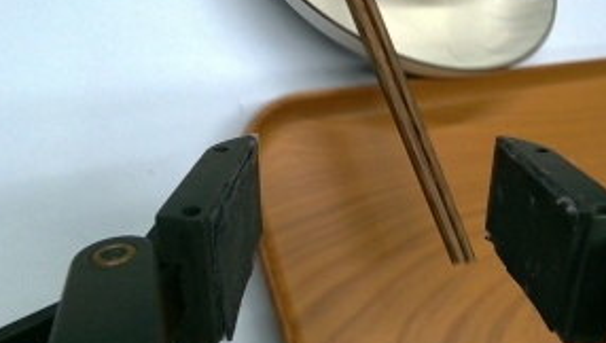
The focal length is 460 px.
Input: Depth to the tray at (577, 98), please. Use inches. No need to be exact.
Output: 10in
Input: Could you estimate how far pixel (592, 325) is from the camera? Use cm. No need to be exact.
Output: 8cm
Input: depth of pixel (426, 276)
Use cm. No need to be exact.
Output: 18cm
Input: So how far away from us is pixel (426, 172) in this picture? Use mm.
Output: 159mm
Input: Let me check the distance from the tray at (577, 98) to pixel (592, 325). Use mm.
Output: 216mm
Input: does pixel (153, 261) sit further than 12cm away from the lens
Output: no
